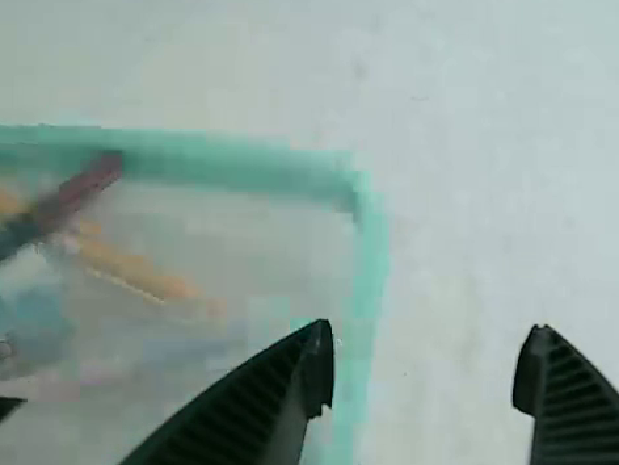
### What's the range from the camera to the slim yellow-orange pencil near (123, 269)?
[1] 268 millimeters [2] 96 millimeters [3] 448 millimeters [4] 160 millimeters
1

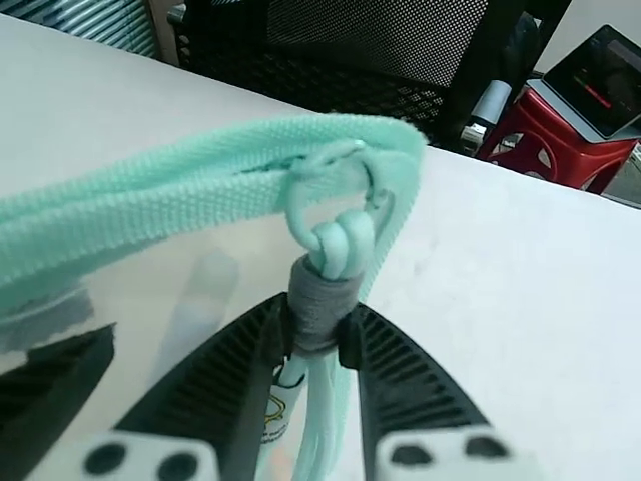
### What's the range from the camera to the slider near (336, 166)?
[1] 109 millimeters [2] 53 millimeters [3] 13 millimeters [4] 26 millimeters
1

